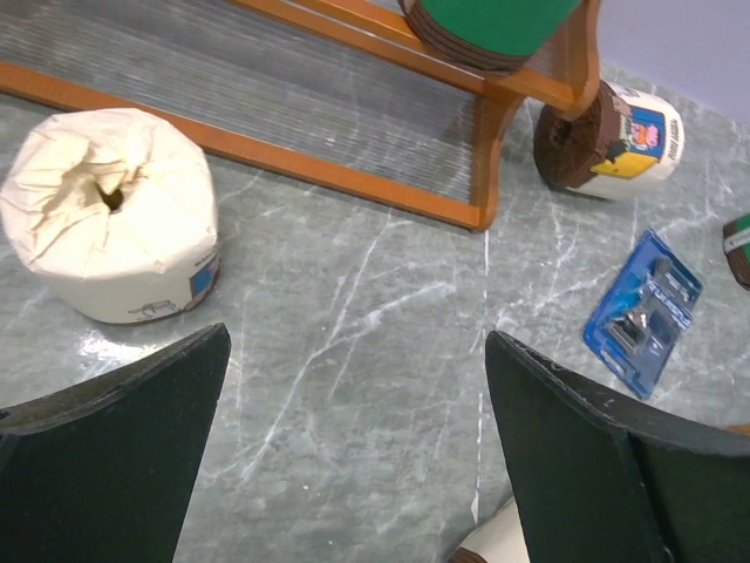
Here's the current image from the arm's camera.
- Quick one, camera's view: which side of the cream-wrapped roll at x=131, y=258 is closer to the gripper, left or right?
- Right.
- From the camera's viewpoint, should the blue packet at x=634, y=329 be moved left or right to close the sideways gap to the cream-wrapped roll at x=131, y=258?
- Left.
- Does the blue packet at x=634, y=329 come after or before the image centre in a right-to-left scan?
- Before.
